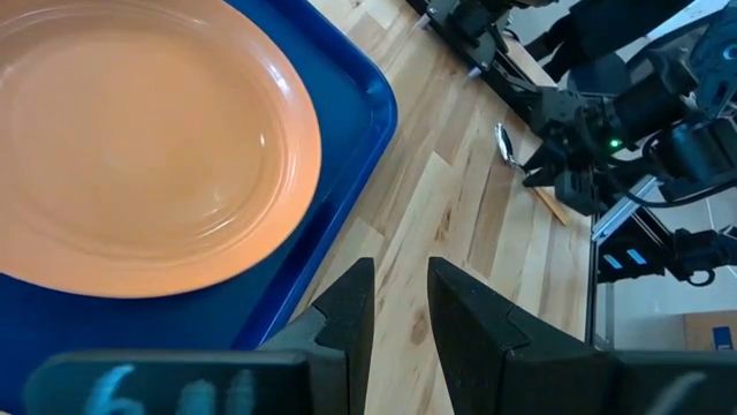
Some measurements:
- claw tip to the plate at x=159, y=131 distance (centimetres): 24.9
